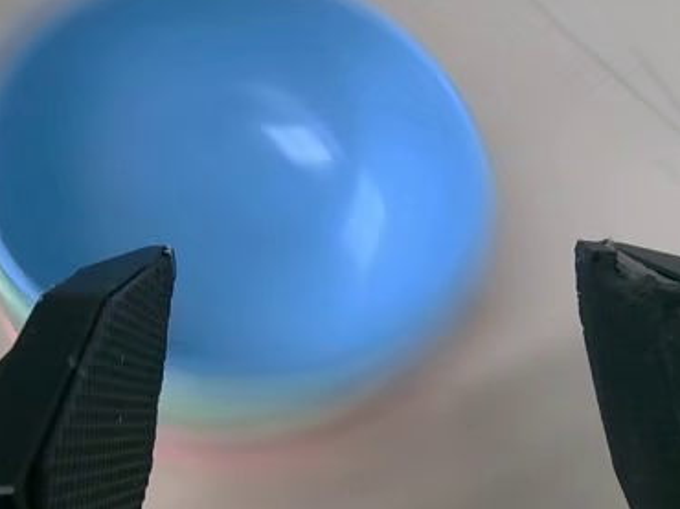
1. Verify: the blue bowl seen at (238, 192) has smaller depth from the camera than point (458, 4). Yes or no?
Yes
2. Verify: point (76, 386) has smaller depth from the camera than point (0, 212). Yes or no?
Yes
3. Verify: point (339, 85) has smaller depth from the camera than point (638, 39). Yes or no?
Yes
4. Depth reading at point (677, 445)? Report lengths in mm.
Approximately 77 mm
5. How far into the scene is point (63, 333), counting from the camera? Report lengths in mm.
Approximately 72 mm
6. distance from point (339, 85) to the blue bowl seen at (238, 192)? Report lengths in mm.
Approximately 51 mm
